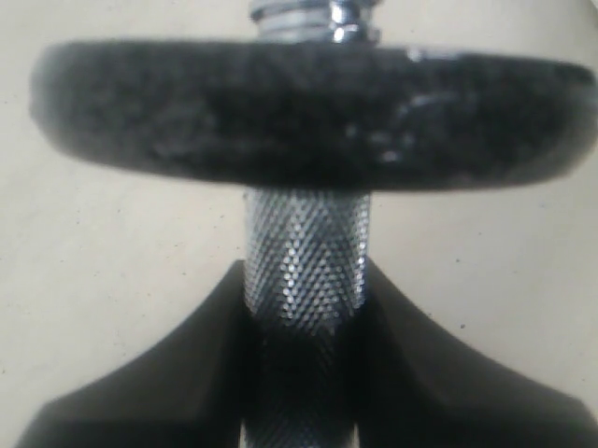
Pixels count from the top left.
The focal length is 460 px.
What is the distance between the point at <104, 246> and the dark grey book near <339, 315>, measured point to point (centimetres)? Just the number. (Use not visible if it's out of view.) not visible
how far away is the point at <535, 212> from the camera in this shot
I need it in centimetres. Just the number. 20.4
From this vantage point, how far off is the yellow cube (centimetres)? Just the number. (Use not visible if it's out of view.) not visible
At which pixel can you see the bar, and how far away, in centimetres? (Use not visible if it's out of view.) <306, 237>, 9.1 cm
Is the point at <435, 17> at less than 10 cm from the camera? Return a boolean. False
